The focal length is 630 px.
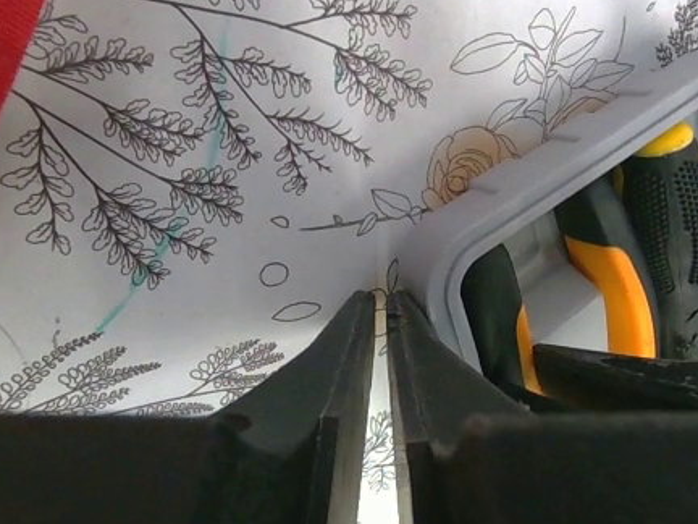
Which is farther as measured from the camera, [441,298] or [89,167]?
[441,298]

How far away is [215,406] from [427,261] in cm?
5.6

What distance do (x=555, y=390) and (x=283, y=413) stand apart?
0.084 meters

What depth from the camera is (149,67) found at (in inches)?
4.40

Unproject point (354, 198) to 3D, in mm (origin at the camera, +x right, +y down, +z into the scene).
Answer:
(1, -14, 140)

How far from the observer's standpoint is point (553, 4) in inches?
5.83

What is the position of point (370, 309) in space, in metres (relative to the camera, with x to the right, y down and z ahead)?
(0.005, 0.010, 0.141)

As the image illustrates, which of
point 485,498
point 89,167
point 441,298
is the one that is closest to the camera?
point 485,498

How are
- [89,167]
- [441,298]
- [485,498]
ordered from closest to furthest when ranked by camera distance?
[485,498] < [89,167] < [441,298]

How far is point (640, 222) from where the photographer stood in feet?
0.520

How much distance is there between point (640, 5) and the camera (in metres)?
0.162

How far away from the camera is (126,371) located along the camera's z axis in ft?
0.423

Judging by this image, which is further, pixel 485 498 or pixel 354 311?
pixel 354 311

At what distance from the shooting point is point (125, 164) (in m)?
0.115

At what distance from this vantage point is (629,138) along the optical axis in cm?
14.2

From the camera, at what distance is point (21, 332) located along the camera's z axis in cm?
11.7

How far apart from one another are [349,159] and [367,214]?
0.046 ft

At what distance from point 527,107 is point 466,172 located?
0.024m

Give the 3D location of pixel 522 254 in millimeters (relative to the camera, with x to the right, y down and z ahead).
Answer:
(47, -2, 166)

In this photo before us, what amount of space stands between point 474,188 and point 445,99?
22mm

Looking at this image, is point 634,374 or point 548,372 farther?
point 548,372

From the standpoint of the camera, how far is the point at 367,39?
12.9cm

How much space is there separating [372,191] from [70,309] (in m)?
0.066
